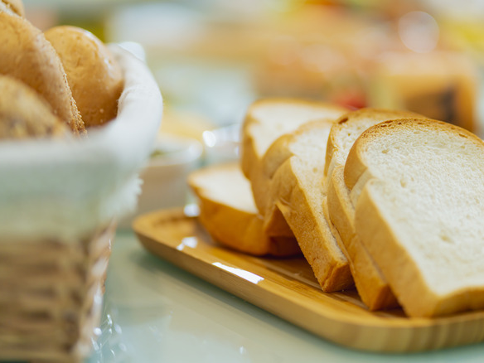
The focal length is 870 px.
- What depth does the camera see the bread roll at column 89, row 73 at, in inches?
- Estimated at 17.0 inches.
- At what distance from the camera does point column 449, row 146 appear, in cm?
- Roughly 45.1 centimetres.
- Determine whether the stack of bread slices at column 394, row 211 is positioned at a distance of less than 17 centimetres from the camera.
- no
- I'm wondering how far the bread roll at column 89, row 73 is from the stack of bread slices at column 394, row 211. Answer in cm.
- Approximately 16.5 centimetres.
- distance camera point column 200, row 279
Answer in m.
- Approximately 0.474 metres.
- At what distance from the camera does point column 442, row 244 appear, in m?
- Point column 442, row 244 sits about 0.395 metres away.
